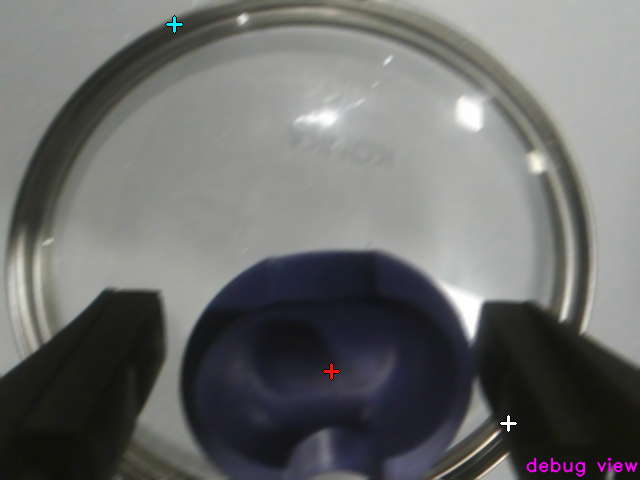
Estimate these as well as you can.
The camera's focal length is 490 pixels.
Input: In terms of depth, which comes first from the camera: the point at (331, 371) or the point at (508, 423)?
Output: the point at (508, 423)
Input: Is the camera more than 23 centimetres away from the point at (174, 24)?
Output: nope
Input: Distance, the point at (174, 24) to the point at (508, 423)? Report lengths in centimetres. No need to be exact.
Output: 12 centimetres
